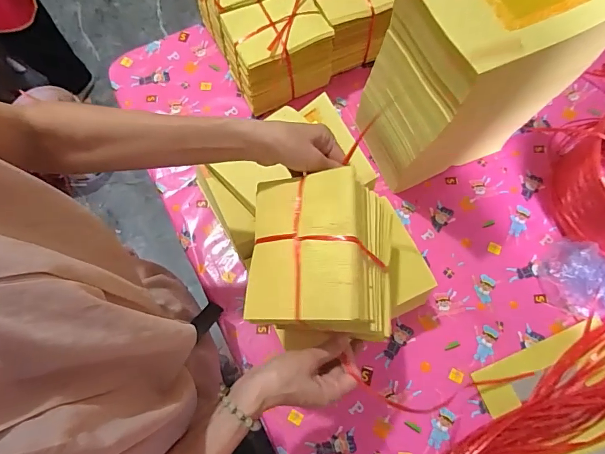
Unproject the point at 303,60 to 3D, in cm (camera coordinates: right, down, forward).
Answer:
(0.1, -28.9, 69.9)

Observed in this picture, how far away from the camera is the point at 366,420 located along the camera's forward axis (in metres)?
0.58

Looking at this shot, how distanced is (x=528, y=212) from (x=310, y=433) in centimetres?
52.7

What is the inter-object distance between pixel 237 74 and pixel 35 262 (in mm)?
569

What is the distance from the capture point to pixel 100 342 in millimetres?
251

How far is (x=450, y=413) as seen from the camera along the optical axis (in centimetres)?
58.0

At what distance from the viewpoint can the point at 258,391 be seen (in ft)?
1.21

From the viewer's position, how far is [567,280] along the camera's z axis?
1.950ft

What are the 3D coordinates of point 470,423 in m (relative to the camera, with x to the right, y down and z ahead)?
(0.254, 0.298, 0.571)

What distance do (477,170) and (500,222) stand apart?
0.342 feet

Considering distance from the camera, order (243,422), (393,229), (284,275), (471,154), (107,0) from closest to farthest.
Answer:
(243,422), (284,275), (393,229), (471,154), (107,0)

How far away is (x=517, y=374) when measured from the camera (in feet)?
1.95

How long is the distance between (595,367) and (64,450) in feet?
2.32

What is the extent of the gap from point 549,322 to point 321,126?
0.50 metres

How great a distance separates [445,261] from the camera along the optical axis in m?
0.66

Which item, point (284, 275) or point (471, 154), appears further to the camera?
point (471, 154)

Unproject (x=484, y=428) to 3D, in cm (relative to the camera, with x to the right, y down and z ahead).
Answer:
(27.3, 30.2, 56.5)

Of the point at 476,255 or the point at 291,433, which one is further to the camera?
the point at 476,255

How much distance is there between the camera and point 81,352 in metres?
0.24

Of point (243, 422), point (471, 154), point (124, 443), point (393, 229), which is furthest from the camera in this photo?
point (471, 154)

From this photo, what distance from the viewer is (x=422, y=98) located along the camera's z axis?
0.53 m

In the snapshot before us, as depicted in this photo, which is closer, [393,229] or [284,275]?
[284,275]

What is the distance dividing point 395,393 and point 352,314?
1.020 feet
